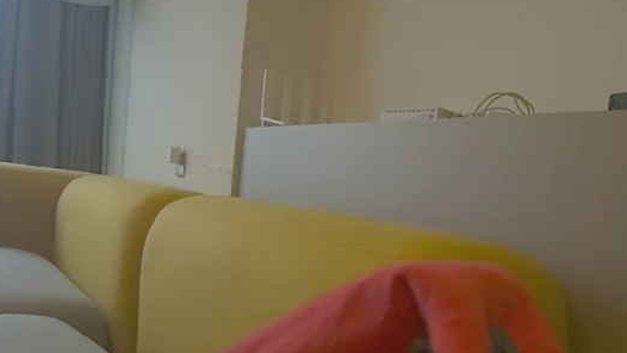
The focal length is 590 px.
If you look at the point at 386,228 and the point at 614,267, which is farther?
the point at 386,228

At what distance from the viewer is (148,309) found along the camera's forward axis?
1352 mm

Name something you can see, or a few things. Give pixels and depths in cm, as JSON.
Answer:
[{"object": "grey cabinet", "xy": [533, 233], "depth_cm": 80.7}]

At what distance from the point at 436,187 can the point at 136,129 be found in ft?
5.99

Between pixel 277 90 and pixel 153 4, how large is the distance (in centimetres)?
99.6

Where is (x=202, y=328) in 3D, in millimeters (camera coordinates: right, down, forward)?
(-196, 272, 1087)

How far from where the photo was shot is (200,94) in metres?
2.03

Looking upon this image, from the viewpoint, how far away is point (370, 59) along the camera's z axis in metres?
1.71

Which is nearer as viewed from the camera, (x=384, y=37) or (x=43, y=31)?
(x=384, y=37)

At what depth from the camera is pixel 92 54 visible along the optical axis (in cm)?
313.5

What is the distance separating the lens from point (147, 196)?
1.59 metres

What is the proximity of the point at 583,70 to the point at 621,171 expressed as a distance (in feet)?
1.47

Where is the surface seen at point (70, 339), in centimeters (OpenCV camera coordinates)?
(-46.1, 31.8, 122.4)

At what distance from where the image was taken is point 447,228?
970mm

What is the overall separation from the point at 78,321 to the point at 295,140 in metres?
0.68

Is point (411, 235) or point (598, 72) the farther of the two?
point (598, 72)

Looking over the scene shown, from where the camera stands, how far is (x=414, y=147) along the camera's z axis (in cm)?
109.0

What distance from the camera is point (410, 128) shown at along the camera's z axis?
111.0cm
